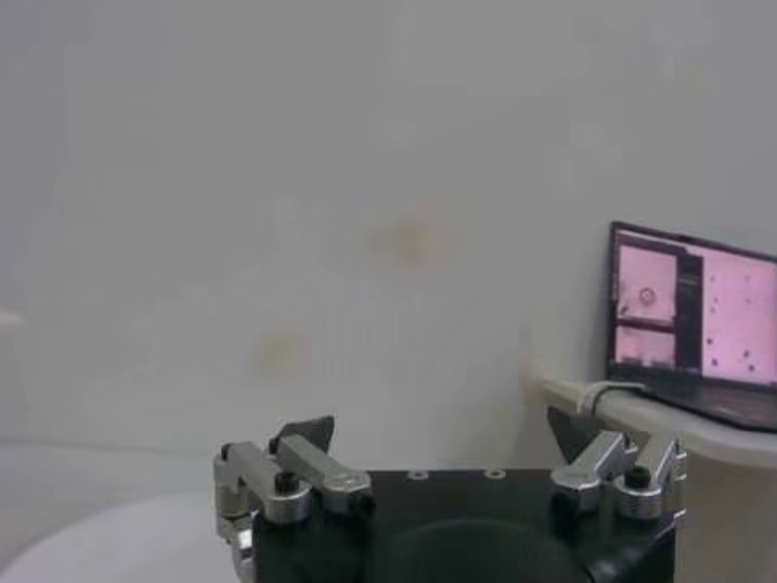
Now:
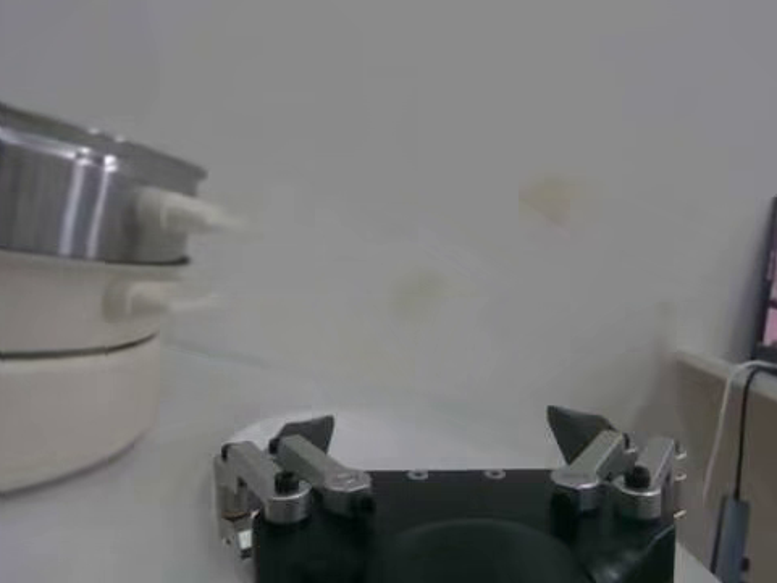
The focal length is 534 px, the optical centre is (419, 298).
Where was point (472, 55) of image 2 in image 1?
[307, 108]
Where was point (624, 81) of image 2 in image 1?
[459, 125]
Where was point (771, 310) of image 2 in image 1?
[619, 328]
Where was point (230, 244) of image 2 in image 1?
[58, 321]
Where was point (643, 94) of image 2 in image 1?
[479, 136]
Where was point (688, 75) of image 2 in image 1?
[519, 115]
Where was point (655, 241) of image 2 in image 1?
[506, 274]
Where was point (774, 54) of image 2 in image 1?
[593, 92]
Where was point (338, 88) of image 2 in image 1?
[168, 148]
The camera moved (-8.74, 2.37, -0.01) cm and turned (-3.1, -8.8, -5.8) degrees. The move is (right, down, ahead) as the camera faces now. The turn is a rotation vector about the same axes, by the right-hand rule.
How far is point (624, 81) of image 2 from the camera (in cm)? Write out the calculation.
Match in image 1: (459, 125)
Lens distortion: small
Without the rotation = (459, 125) rotated by (3.1, 8.8, 5.8) degrees = (564, 97)
Disparity in x = 564 - 624 = -60 px
Pixels from centre = 564 - 419 = 145 px
Depth = (focal length · move right - pixels from centre · move ahead) / disparity = (534 · (-8.74) - 145 · (-0.01)) / (-60) = (-4667.16 - (-1.45)) / (-60) = -4665.71 / (-60) = 77.8 cm
